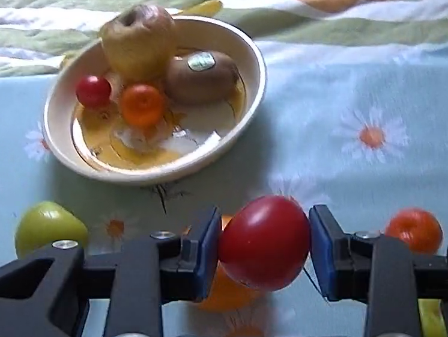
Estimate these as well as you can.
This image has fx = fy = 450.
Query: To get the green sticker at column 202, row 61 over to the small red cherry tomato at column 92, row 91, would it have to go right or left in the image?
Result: left
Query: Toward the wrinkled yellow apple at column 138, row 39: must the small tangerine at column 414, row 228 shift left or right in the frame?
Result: left
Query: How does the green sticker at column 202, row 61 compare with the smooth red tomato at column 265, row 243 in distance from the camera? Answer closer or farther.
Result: farther
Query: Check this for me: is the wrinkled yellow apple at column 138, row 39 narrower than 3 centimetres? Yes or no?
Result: No
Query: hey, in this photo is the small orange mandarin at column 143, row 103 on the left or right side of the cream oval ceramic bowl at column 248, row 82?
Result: left
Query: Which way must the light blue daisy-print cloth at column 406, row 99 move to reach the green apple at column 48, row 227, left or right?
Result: left
